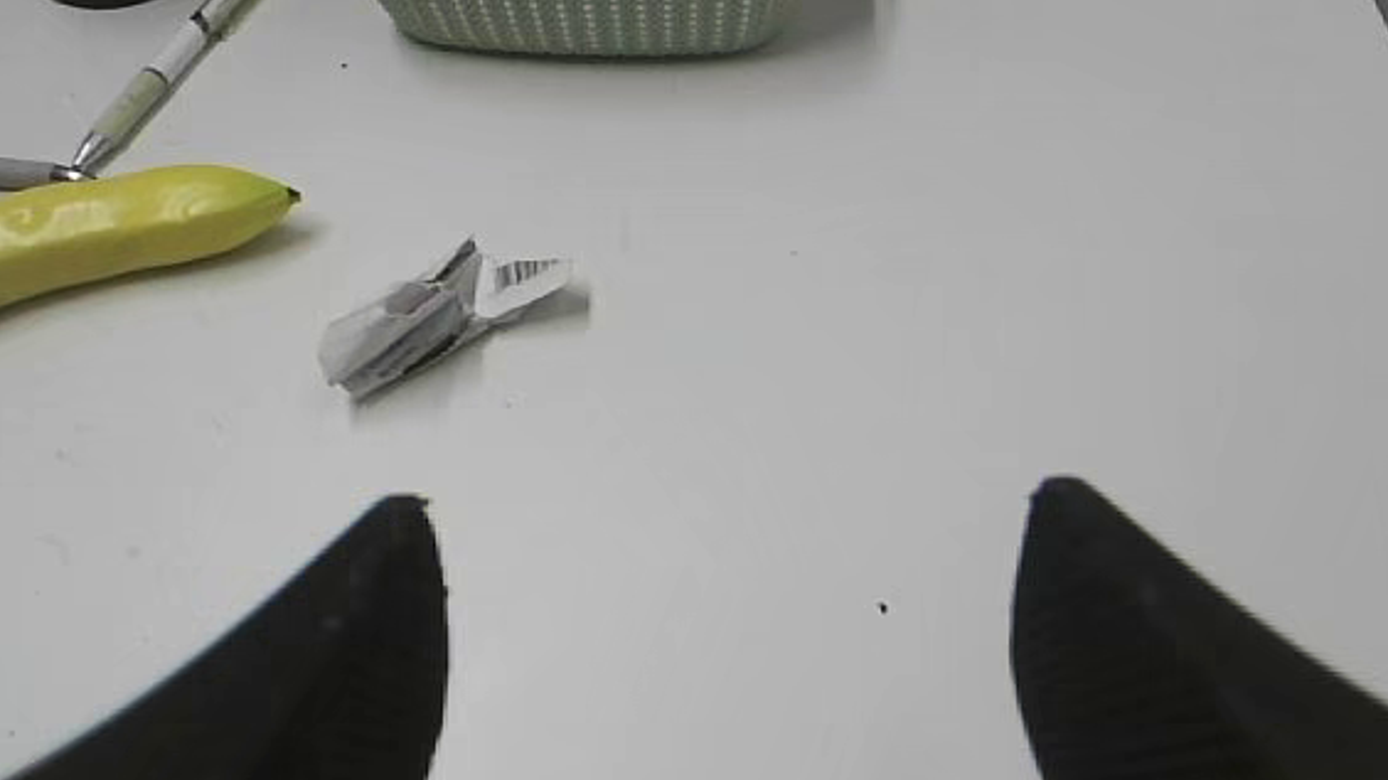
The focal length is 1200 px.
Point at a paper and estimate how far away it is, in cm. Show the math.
Pixel: (426, 323)
Opposite edges: (323, 369), (529, 259)
Size in the image = sqrt((529 - 323)^2 + (369 - 259)^2) = 234 px
Actual size: about 8.4 cm
Distance = focal length * actual size / size in the image = 1200 * 8.4 / 234 = 43.1 cm
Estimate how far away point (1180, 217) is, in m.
0.457
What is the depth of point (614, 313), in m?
0.429
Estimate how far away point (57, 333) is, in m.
0.424
